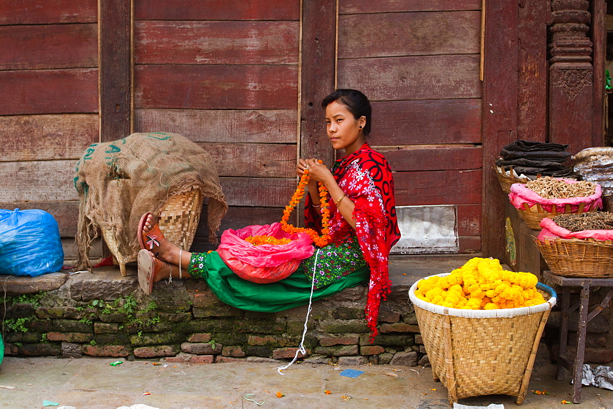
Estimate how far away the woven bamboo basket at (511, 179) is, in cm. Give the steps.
Endpoints: (497, 178), (528, 178)
True span ≈ 22.9 cm
Span in the image = 528 − 497 = 31 px
Focal length ≈ 550 px
Distance from the camera = focal length × true span ÷ span in the image = 550 × 22.9 ÷ 31 = 406.3 cm
